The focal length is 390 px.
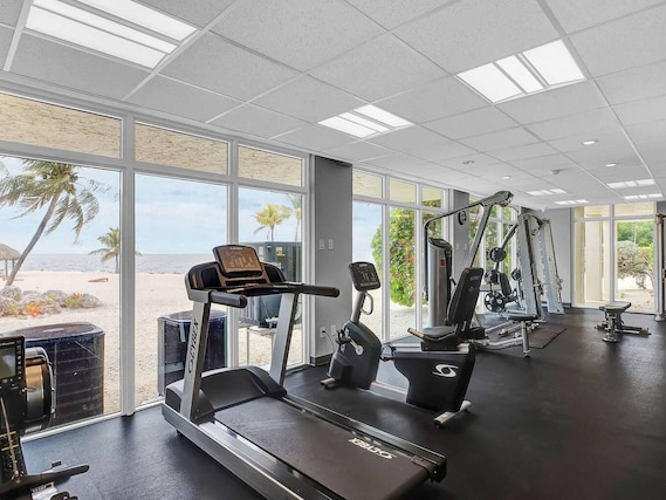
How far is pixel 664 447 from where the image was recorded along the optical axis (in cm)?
273

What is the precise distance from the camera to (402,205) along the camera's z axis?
638cm

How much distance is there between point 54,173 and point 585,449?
4.63 metres

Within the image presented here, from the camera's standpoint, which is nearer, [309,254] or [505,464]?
[505,464]

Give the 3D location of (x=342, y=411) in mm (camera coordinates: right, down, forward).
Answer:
(87, 1449, 3497)

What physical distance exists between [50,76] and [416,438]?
3.73 m

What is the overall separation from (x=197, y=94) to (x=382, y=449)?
9.48 ft

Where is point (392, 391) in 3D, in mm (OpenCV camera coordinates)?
(575, 1356, 3719)

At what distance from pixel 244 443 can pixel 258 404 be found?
1.96 ft

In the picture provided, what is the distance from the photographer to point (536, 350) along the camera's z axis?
5.52 metres

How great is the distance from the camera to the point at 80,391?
3.39m

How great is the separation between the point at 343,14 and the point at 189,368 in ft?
8.33

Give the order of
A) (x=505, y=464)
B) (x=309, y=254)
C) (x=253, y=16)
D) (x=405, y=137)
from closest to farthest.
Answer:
(x=253, y=16), (x=505, y=464), (x=405, y=137), (x=309, y=254)

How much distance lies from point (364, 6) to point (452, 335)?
2.90 metres

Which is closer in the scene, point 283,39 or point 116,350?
point 283,39

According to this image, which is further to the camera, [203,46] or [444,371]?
[444,371]

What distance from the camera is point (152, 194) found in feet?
12.3

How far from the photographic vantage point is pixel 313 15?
2.02 m

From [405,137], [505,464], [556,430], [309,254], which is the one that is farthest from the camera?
[309,254]

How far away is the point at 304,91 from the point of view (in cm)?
299

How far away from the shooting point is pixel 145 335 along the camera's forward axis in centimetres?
372

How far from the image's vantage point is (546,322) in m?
7.64

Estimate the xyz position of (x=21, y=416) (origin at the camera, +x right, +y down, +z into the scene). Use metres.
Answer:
(-1.65, 0.88, 2.12)
